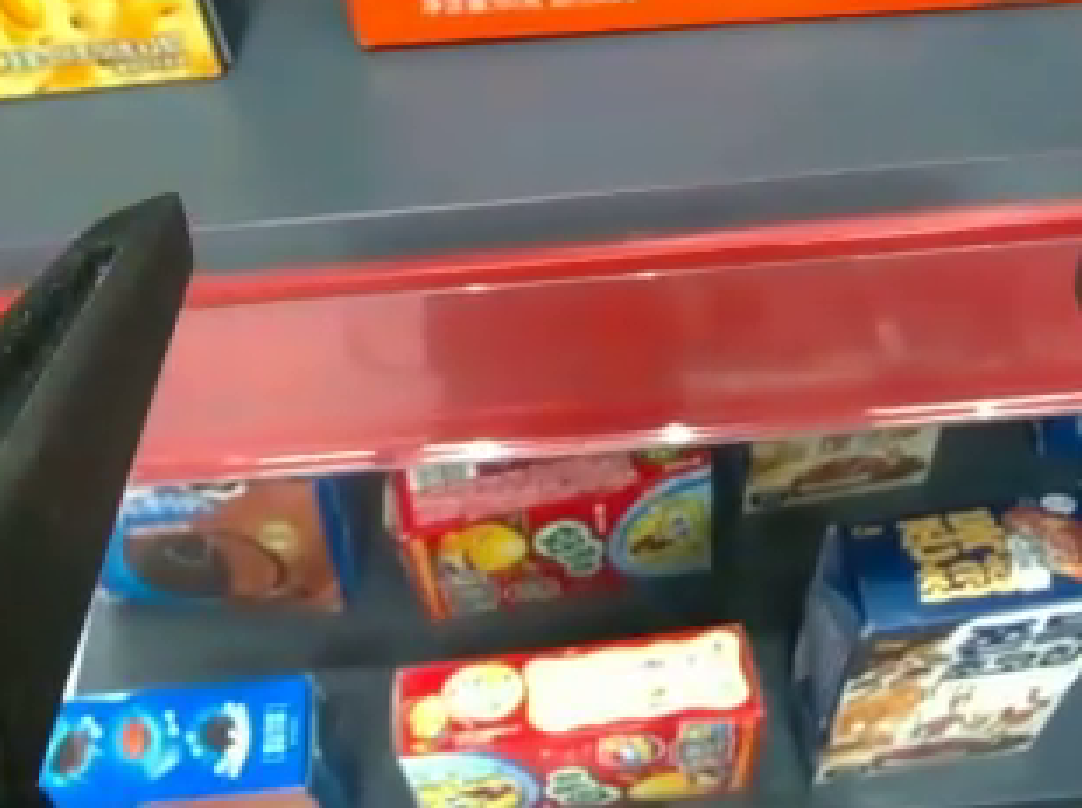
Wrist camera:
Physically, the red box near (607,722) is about 5.5 in in length.
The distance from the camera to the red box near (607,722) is 17.3 in.
